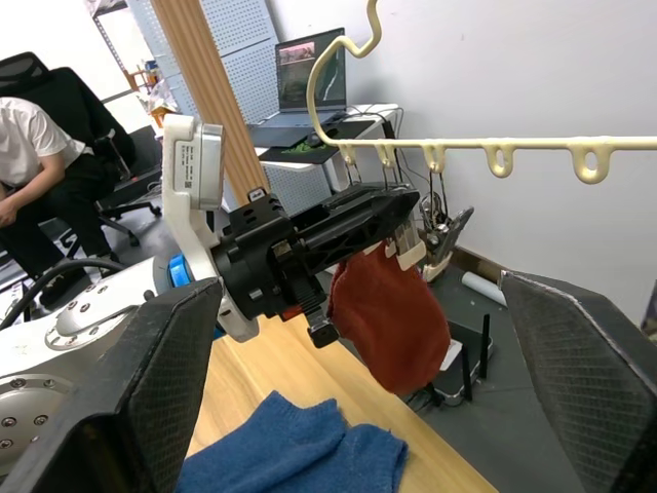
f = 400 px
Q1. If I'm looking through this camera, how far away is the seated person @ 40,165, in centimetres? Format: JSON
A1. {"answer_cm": 187.0}

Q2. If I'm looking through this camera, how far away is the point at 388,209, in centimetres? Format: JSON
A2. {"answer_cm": 20.7}

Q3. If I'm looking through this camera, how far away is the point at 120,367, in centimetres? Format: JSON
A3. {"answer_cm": 6.5}

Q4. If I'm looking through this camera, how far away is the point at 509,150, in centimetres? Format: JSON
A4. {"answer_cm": 17.3}

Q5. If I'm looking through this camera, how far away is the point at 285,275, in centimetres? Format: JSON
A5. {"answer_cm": 20.2}

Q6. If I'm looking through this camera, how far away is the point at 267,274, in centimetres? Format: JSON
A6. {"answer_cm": 19.9}

